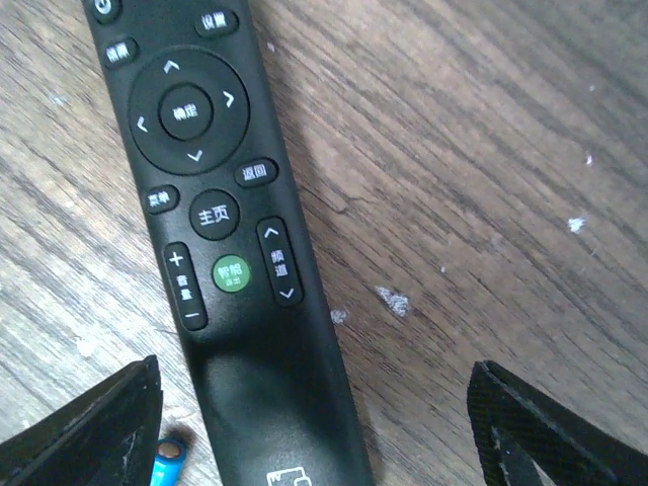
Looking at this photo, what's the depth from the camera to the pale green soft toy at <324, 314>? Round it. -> Not in view.
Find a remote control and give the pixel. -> <218, 253>
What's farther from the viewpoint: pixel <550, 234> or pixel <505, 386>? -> Pixel <550, 234>.
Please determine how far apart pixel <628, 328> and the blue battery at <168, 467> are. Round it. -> Approx. 13 cm.
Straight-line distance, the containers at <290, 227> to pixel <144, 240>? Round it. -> No containers in this image.
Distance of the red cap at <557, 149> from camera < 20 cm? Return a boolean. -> No red cap visible.
